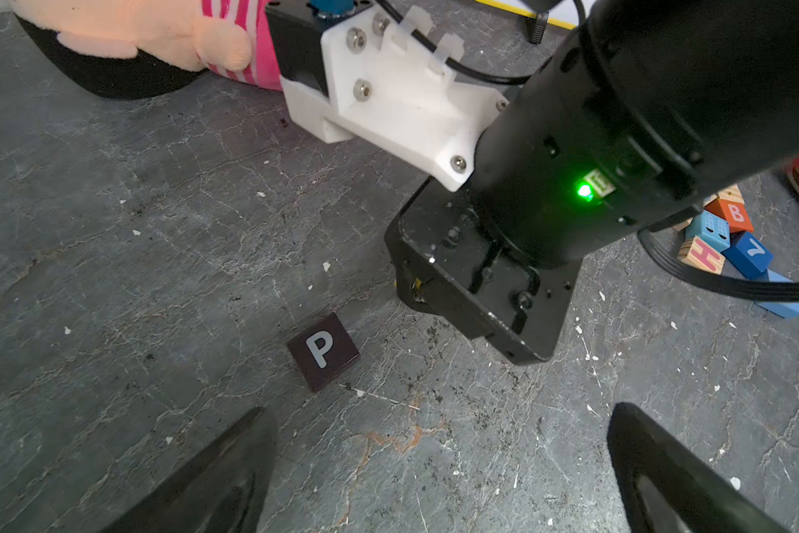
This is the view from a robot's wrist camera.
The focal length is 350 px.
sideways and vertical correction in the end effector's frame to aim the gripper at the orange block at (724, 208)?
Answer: It's 267 mm to the right and 40 mm down in the gripper's frame.
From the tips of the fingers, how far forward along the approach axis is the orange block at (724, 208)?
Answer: That'd be 241 mm.
